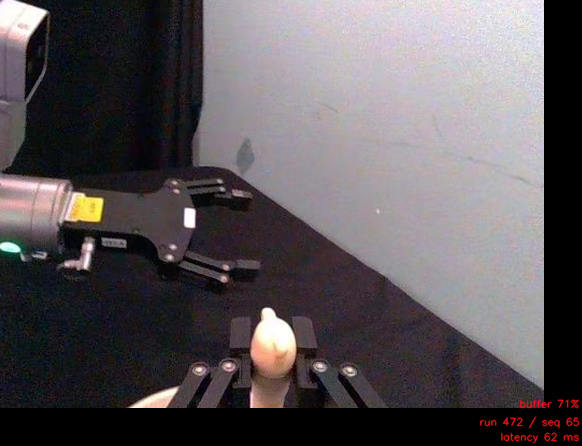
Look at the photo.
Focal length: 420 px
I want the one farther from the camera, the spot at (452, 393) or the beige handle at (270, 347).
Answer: spot at (452, 393)
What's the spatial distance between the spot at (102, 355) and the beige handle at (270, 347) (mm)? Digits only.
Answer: 291
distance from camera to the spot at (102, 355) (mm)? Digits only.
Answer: 374
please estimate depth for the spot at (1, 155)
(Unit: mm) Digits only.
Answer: 259
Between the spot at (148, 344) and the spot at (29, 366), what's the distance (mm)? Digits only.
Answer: 101
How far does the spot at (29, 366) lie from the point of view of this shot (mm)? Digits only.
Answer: 349
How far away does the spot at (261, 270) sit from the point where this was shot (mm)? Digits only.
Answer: 529
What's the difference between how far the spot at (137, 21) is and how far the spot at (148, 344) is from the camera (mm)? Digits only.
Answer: 441
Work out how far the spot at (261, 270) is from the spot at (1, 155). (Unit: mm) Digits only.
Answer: 334
